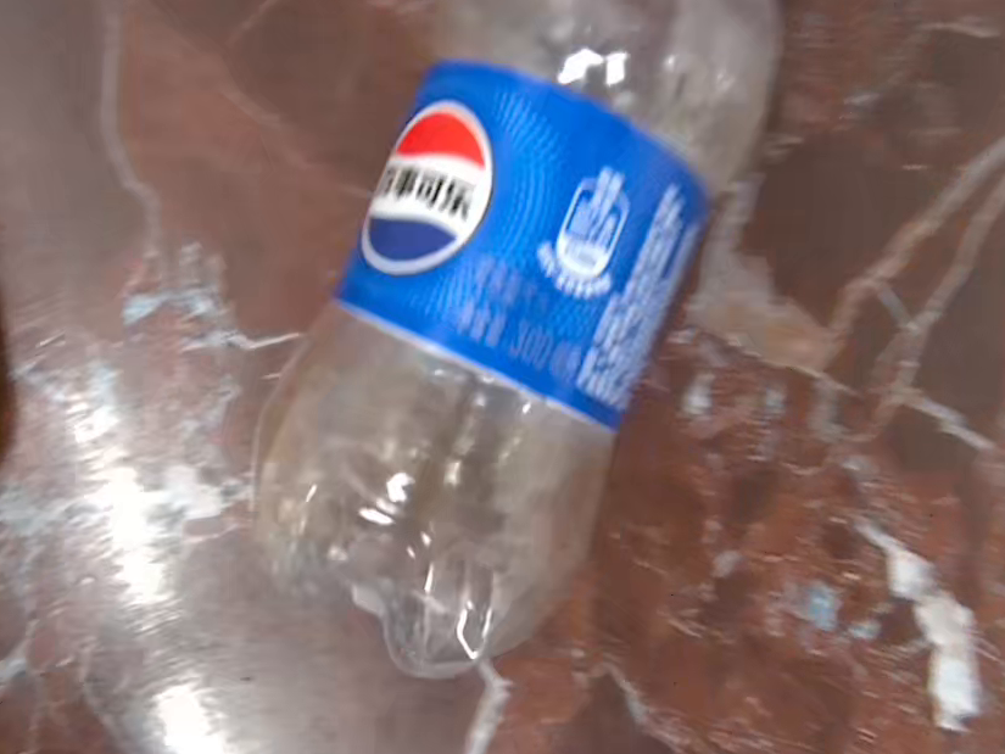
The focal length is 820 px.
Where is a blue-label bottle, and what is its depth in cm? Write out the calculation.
Position in the image: (526, 233)
Endpoints: (405, 118), (697, 246)
Span in pixels = sqrt((697 - 405)^2 + (246 - 118)^2) = 319 px
Real span: about 6.0 cm
Distance from the camera = focal length * real span / span in pixels = 820 * 6.0 / 319 = 15.4 cm
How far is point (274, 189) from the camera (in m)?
0.178
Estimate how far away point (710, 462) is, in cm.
19.3
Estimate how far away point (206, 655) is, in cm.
18.2
